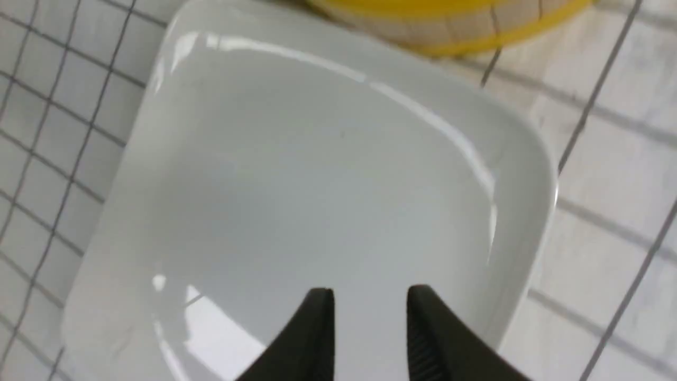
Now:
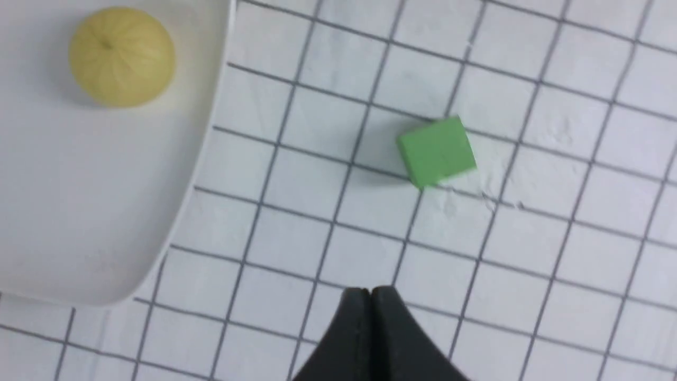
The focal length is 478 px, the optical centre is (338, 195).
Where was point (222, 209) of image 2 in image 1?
out of view
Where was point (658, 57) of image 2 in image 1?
out of view
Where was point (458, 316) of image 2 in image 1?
out of view
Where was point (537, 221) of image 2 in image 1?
out of view
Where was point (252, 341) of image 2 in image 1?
out of view
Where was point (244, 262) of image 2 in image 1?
out of view
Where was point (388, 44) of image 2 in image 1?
out of view
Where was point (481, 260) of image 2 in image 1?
out of view
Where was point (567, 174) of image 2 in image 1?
out of view
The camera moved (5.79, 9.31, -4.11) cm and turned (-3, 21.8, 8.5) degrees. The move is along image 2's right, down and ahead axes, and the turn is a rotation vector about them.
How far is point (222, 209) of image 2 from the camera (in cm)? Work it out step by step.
Match in image 1: out of view, so can't triangulate
Estimated depth: about 30.2 cm
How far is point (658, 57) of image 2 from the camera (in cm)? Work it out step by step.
Match in image 1: out of view, so can't triangulate
Estimated depth: about 29.3 cm
